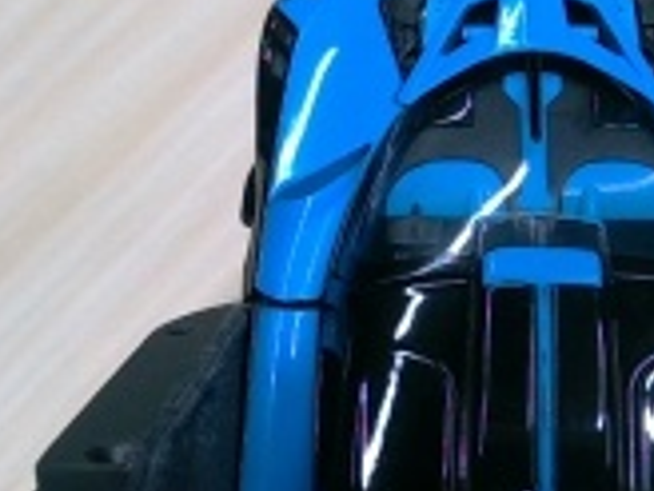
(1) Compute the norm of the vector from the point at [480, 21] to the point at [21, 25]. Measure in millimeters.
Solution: 184 mm.
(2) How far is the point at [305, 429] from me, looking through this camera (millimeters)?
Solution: 82 mm.
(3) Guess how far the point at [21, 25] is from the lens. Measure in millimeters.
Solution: 247 mm.
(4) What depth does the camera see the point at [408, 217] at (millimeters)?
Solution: 88 mm.
